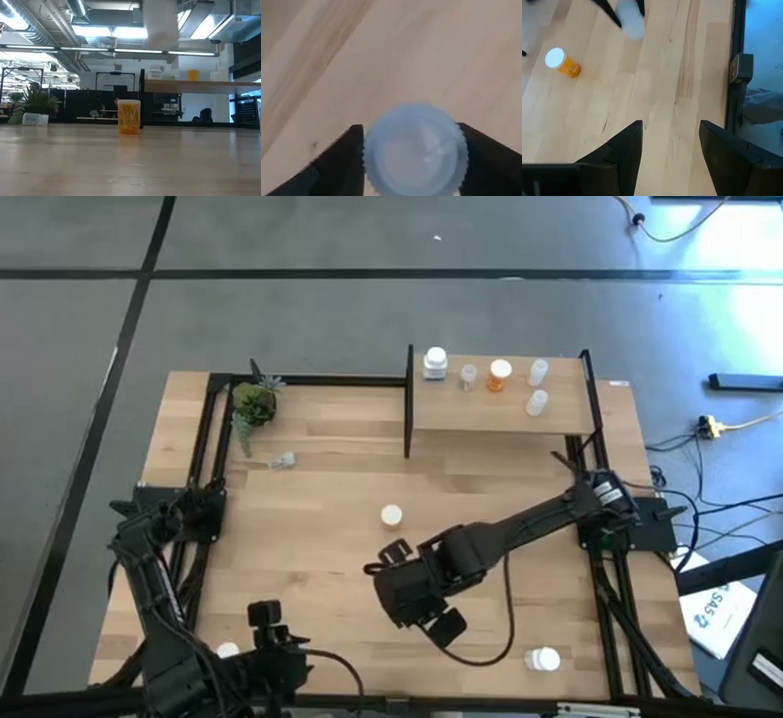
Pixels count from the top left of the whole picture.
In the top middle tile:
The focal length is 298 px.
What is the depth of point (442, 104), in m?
0.257
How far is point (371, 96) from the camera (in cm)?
25.6
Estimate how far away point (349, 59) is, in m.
0.255
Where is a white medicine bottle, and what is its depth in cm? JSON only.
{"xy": [414, 156], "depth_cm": 8.7}
